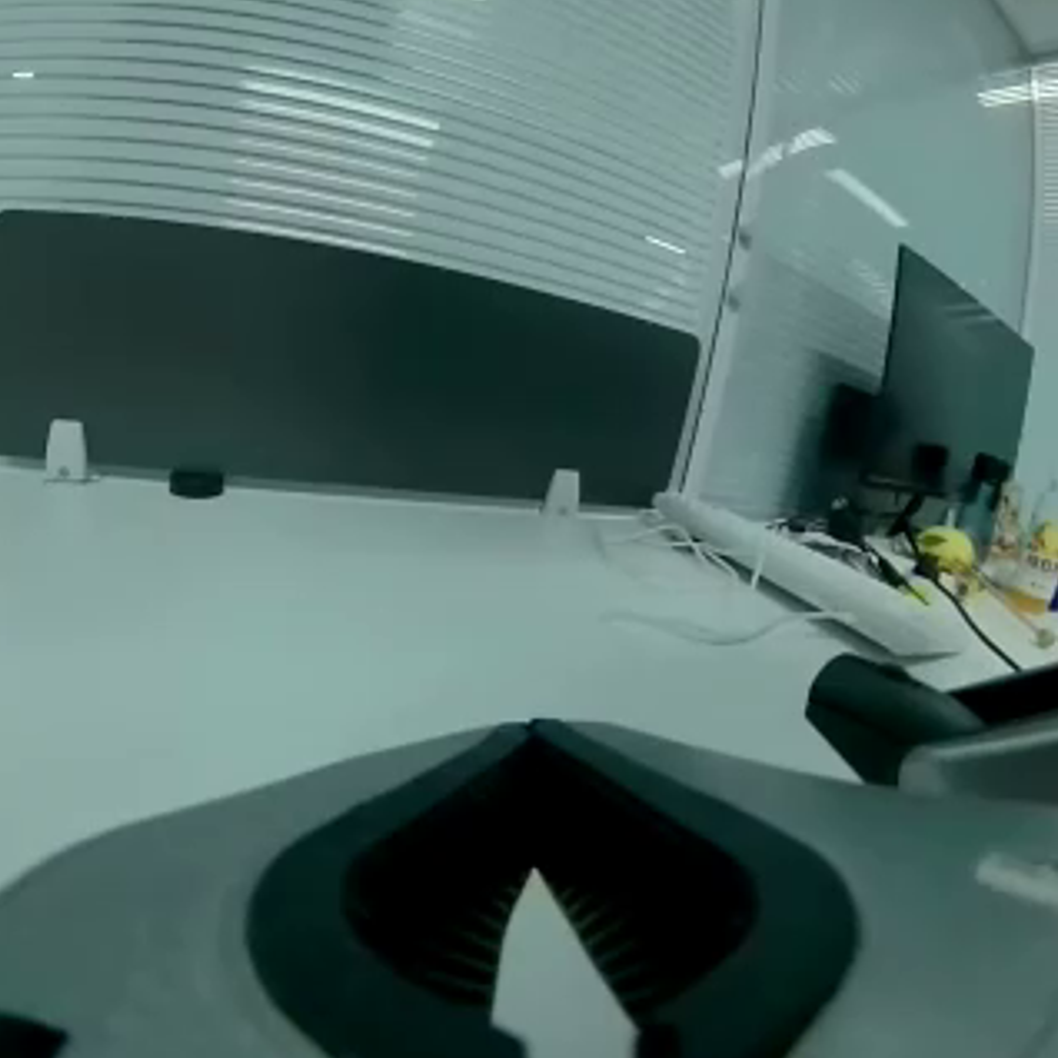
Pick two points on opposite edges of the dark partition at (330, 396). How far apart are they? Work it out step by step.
Real size ≈ 23.1 cm
Edge pixels: (321, 486), (347, 251)
Size in pixels = √((347 - 321)² + (486 - 251)²) = 236 px
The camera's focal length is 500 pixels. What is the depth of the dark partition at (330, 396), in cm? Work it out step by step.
Depth = focal length × real size / size in pixels = 500 × 23.1 / 236 = 48.9 cm
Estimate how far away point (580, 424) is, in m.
0.573
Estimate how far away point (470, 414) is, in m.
0.523
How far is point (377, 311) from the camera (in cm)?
46.0
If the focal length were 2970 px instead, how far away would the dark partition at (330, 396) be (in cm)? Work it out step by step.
Depth = focal length × real size / size in pixels = 2970 × 23.1 / 236 = 290.7 cm
